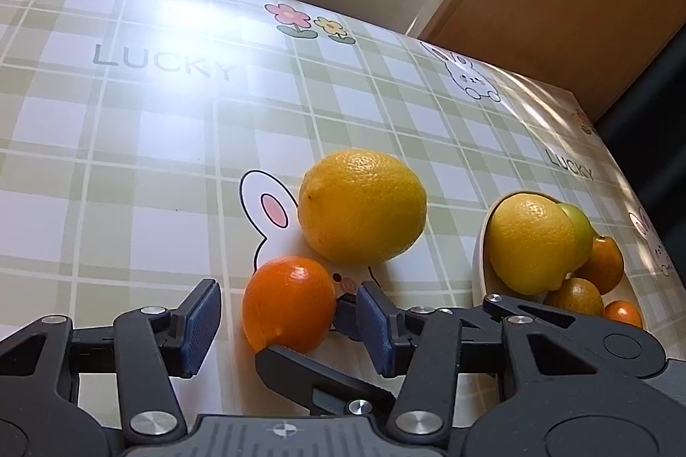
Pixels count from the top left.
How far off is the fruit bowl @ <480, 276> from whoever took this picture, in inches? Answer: 8.4 in.
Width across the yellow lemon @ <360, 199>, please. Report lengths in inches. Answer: 2.3 in.
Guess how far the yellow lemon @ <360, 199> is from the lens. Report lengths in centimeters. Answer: 18.4 cm.
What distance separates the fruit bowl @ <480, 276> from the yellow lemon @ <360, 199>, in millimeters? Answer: 85 mm.
